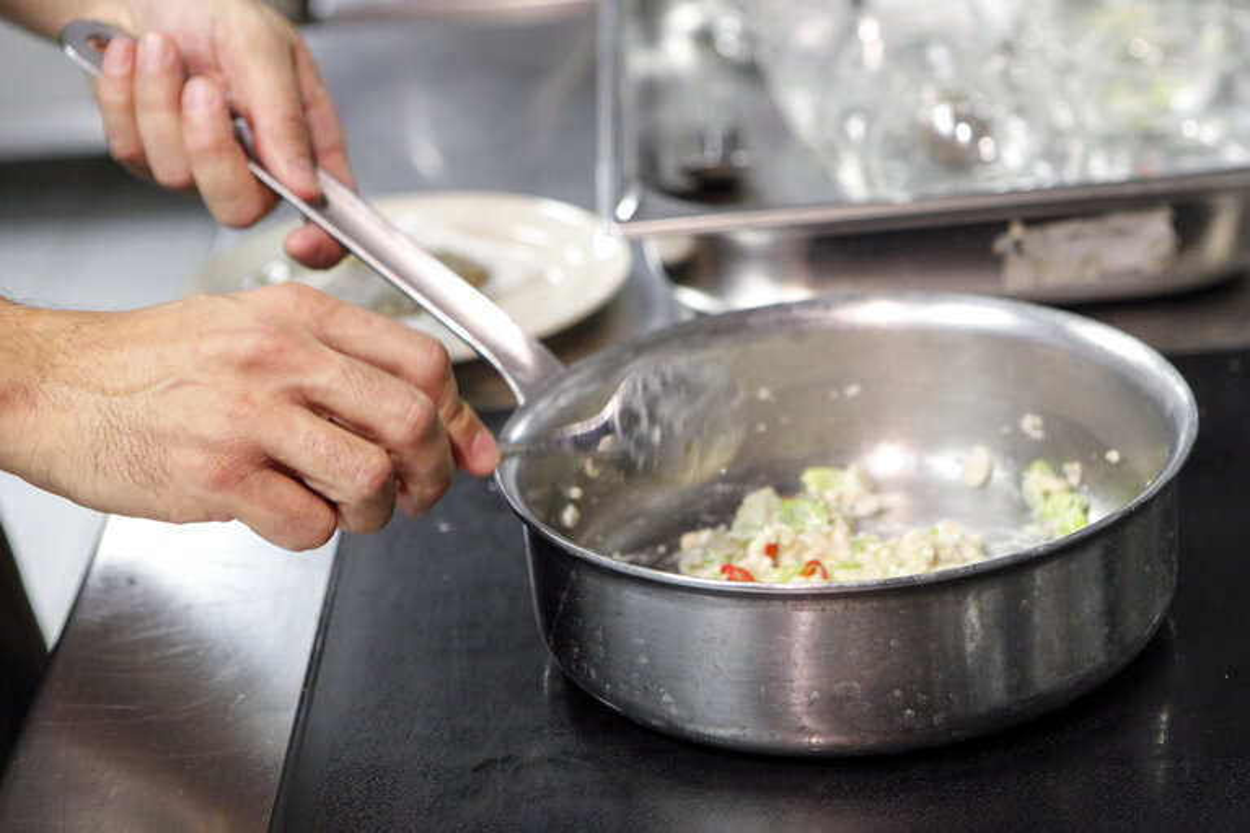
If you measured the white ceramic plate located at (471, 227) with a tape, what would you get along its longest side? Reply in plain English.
around 21.3 cm

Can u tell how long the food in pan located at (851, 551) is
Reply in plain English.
I'd guess 15.4 cm.

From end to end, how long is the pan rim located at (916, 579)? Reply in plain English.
About 23.1 cm, I think.

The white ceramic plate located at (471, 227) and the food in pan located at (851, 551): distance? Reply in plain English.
approx 40.1 cm

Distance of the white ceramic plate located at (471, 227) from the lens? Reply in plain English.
About 116.9 cm from the camera.

